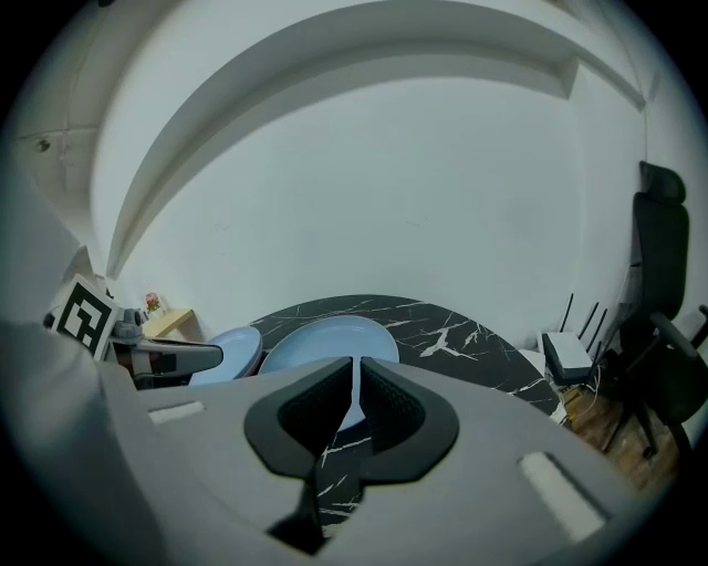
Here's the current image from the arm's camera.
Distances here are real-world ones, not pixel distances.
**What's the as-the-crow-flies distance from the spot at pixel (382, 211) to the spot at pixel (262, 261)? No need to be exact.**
0.43 m

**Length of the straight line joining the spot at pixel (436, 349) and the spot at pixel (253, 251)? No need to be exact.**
0.61 m

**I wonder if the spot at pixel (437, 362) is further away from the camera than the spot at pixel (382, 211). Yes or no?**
No

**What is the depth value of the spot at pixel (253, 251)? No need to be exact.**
0.53 m

